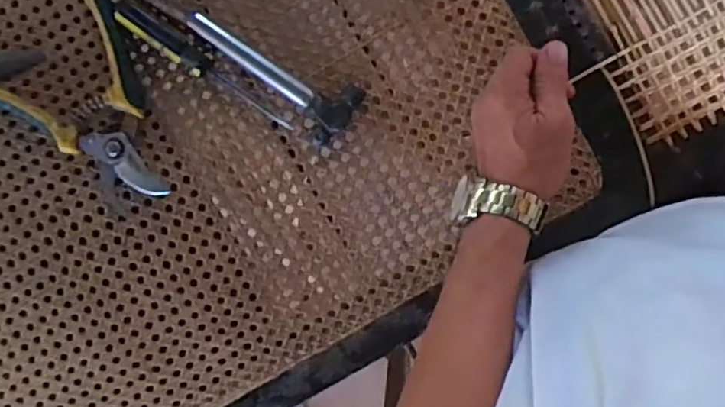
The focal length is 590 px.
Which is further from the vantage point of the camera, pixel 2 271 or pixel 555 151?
pixel 2 271

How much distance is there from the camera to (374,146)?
499 mm

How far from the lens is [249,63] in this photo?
0.48 m

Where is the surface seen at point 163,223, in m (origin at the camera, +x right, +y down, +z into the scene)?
(-0.168, 0.016, 0.516)

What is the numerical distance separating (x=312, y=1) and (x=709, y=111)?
1.127 feet

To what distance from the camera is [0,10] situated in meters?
0.51

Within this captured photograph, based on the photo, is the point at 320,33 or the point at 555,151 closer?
the point at 555,151

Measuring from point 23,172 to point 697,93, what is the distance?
22.24 inches

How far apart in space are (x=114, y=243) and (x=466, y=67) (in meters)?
0.33

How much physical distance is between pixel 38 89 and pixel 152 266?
17.6 centimetres

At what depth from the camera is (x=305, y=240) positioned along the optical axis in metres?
0.51

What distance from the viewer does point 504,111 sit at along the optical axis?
16.28 inches

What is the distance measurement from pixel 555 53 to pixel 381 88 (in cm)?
14.4

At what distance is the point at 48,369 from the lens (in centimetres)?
53.6

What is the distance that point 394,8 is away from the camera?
0.49 meters

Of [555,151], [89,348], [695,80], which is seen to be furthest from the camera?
[89,348]

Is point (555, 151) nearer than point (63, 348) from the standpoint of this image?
Yes

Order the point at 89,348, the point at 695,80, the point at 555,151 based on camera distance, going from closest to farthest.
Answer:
1. the point at 555,151
2. the point at 695,80
3. the point at 89,348

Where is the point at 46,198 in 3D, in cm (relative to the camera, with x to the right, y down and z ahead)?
(-26.5, -0.6, 51.5)

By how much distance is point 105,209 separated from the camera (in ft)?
1.69

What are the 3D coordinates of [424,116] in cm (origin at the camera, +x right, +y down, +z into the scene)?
(5.3, -7.4, 49.4)

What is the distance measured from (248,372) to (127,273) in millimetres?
133

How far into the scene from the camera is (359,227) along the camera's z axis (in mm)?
505
